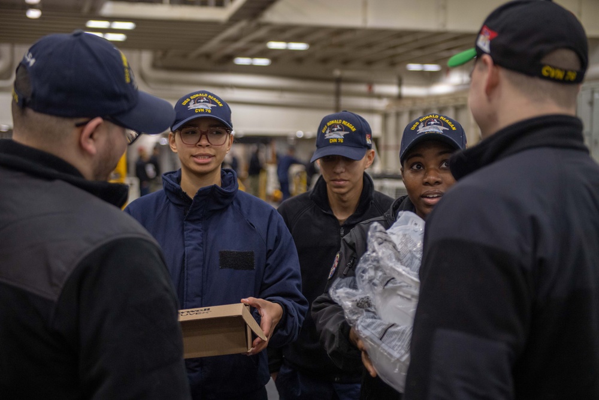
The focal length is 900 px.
Is the black fleece jacket at (317, 268) nearer the camera than the collar of black jacket at (520, 141), or is it the reverse? Tell me briefly.
Answer:
Closer: the collar of black jacket
How far is it from the eyeglasses with dark frames at (127, 131) over to the navy blue ball cap at (88, 84)? Tell me briefly.
Answer:
It's about 16 centimeters.
how long is the navy blue ball cap at (88, 84) actually, not in the image
Tell me briefly.
Answer:
My estimate is 28 centimeters.
